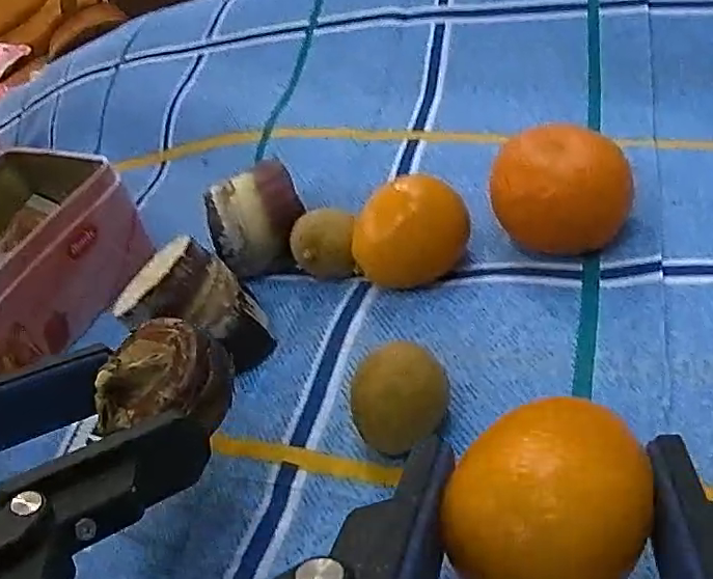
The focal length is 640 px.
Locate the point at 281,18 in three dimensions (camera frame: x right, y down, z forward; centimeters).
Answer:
(-5.1, -15.5, 34.9)

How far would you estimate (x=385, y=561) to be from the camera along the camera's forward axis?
85mm

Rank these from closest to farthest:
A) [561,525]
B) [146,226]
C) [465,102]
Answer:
[561,525] → [465,102] → [146,226]

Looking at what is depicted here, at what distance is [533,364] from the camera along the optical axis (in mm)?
173

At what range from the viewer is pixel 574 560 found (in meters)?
0.086

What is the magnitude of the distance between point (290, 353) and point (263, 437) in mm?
33

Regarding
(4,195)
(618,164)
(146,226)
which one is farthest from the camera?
(4,195)

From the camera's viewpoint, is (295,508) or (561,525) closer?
(561,525)

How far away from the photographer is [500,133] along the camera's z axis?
26.1 cm

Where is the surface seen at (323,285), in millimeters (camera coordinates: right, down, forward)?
(-12, -1, 231)

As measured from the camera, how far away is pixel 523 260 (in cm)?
20.7

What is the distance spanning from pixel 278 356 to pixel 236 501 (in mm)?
55

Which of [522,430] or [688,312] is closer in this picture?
[522,430]

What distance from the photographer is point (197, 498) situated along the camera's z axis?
17.4 centimetres

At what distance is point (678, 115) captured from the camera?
240 mm

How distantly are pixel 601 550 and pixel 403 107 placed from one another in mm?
240

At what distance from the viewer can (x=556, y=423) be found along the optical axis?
0.100 m

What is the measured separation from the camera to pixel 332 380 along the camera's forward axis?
7.49 inches

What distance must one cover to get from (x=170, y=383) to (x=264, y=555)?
4.9 cm

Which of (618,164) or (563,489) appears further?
(618,164)

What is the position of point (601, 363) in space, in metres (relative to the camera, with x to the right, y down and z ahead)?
(0.067, 0.021, 0.165)

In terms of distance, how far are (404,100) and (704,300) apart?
0.579 feet

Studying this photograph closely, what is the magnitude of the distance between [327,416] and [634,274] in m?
0.104
